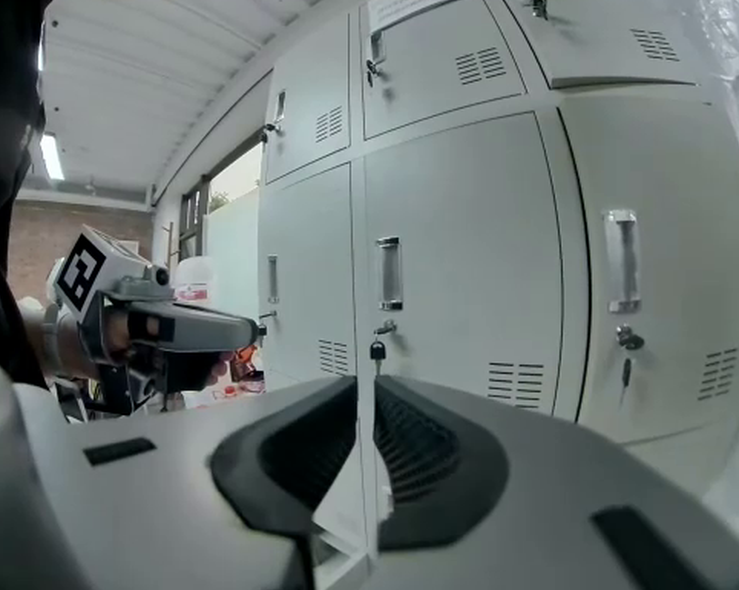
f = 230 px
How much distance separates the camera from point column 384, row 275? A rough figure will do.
Approximately 0.34m.
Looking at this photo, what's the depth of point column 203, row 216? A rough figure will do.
Approximately 2.62m.
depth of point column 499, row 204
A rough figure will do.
Approximately 0.25m.
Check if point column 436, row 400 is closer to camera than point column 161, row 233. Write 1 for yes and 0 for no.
1
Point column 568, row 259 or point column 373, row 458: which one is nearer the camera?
Point column 568, row 259.
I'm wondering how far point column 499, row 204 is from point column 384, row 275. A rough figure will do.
Approximately 0.18m.
